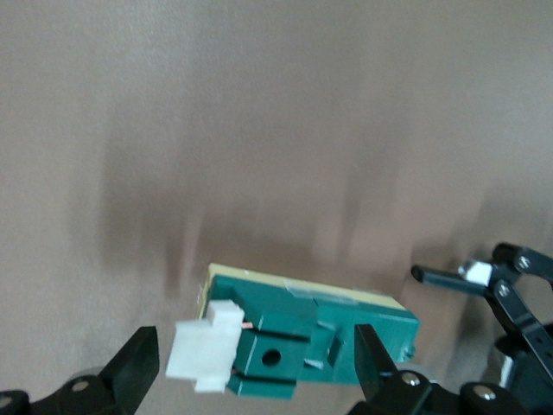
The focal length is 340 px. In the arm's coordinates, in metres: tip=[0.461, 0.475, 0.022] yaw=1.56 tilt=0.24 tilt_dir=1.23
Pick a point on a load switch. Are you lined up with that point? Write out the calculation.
Load switch: at (298, 341)
Going straight down, the gripper lands at: (256, 330)
Gap right in the picture ≈ 0.016 m
Gap up in the picture ≈ 0.003 m
Picture right, in the arm's axes = (cos(yaw), sin(yaw)) = (cos(1.56), sin(1.56)) = (0.011, 1.000)
Picture up, in the arm's axes = (-sin(yaw), cos(yaw)) = (-1.000, 0.011)
Move = gap right · picture right + gap up · picture up = 0.016 · (0.011, 1.000) + 0.003 · (-1.000, 0.011) = (-0.003, 0.016) m
New position = tip + move = (0.461, 0.475) + (-0.003, 0.016) = (0.458, 0.491) m
Length of the move = √((-0.003)² + 0.016²) = 0.016 m
Lined up (within 0.02 m)? 0.016 < 0.02, so yes
